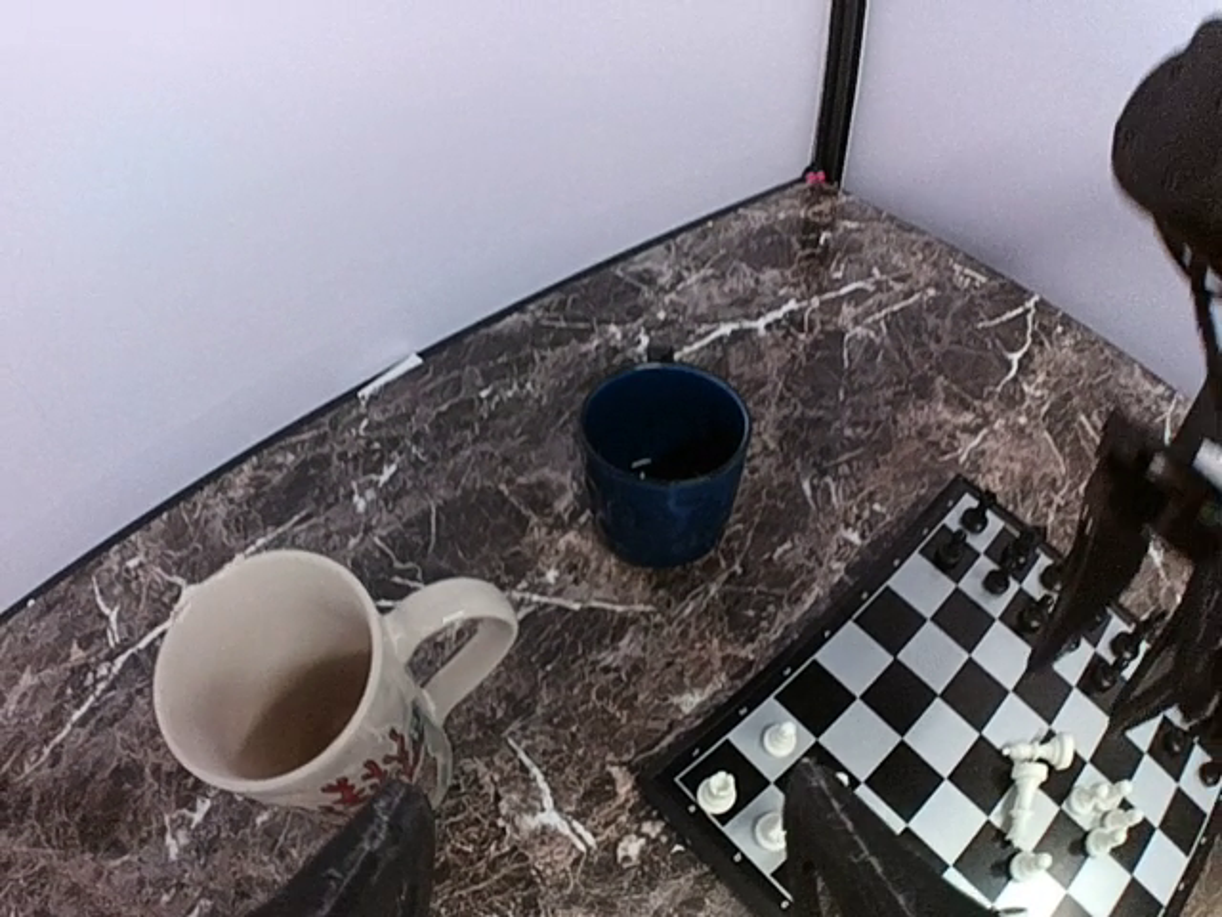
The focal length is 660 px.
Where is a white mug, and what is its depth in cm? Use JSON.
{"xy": [287, 696], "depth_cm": 26.6}
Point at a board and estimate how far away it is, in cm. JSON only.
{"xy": [909, 688], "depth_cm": 29.7}
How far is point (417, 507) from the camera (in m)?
0.413
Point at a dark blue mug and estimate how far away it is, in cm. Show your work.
Position in the image: (663, 425)
Edge pixels: (665, 362), (665, 566)
Apparent span = 566 - 362 = 204 px
True span: about 11.4 cm
Depth = focal length * true span / apparent span = 660 * 11.4 / 204 = 36.9 cm
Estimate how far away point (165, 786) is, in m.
0.288
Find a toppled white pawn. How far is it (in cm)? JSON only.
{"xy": [715, 793], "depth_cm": 26.6}
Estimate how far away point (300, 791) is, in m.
0.182
